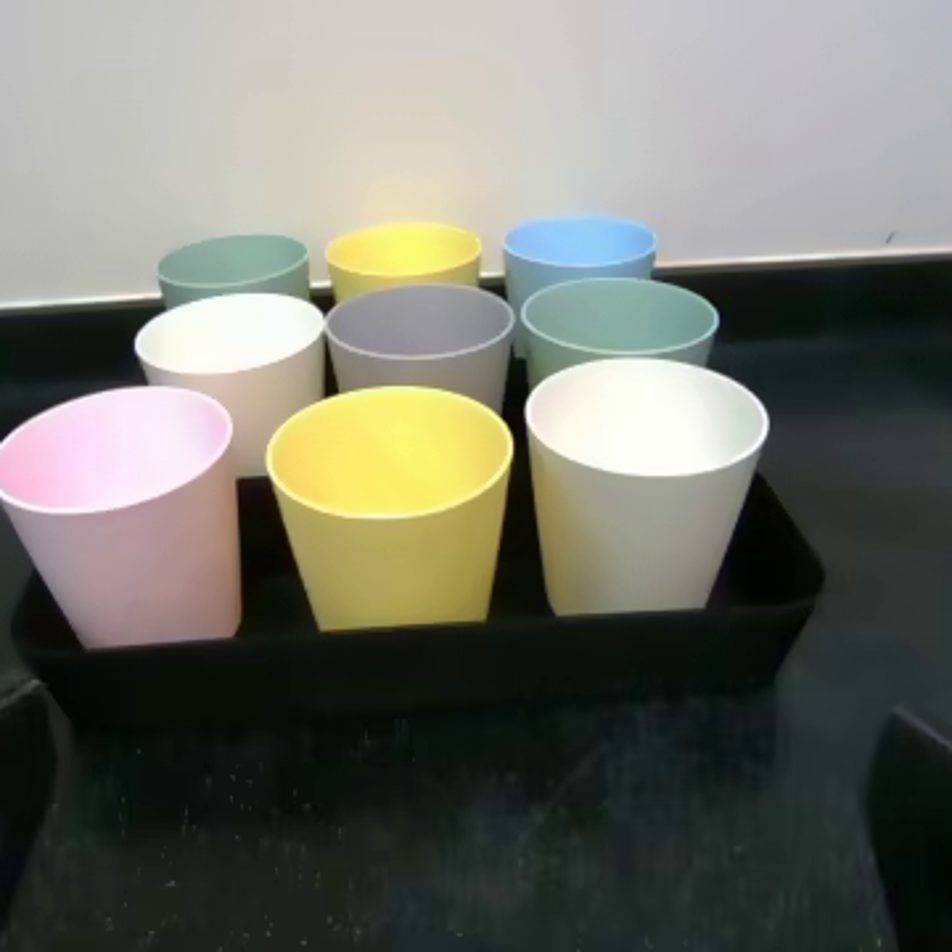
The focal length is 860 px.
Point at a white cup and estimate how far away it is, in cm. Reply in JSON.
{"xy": [646, 482], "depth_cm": 24.6}
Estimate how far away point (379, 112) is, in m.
0.44
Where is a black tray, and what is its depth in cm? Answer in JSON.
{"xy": [435, 665], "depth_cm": 27.1}
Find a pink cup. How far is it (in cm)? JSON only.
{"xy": [120, 516], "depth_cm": 24.8}
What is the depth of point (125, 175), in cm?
45.8
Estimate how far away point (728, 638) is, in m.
0.27
